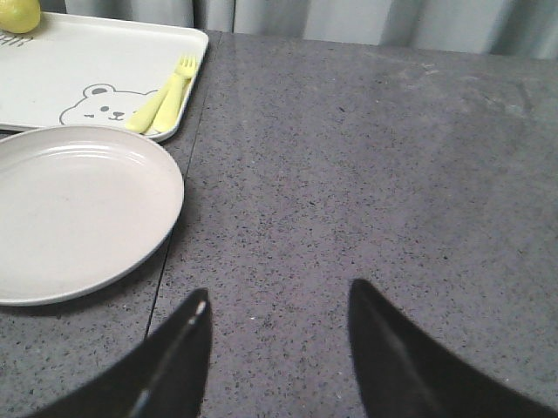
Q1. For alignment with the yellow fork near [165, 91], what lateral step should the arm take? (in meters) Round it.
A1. Best guess: 0.14 m left.

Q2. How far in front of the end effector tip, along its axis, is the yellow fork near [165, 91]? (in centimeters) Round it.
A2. Something like 42 cm.

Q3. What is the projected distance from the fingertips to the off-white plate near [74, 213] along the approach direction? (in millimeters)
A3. I'd say 245 mm.

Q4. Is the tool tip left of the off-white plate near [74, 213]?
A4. no

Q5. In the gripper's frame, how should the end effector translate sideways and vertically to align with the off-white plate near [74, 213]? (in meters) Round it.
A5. Go 0.18 m left and 0.07 m down.

